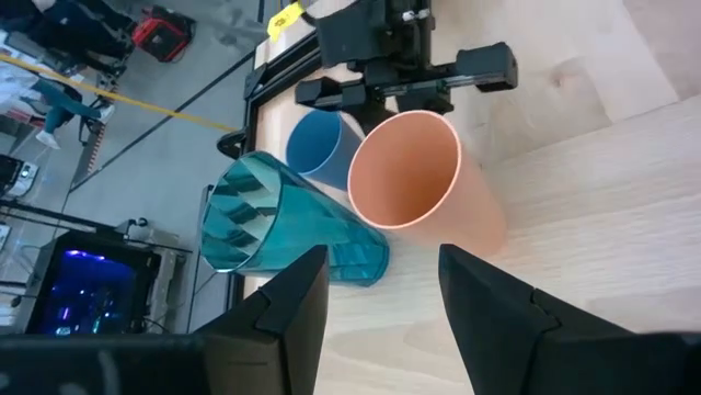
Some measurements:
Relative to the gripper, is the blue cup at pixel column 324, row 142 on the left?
yep
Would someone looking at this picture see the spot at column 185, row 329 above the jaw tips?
nope
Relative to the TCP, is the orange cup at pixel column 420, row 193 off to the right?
yep
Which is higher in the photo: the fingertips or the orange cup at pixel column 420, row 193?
the orange cup at pixel column 420, row 193
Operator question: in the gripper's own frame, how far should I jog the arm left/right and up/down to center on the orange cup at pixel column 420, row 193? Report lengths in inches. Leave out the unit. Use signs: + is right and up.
(1.5, -1.1)
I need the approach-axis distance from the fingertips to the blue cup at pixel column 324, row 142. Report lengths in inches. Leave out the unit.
12.4
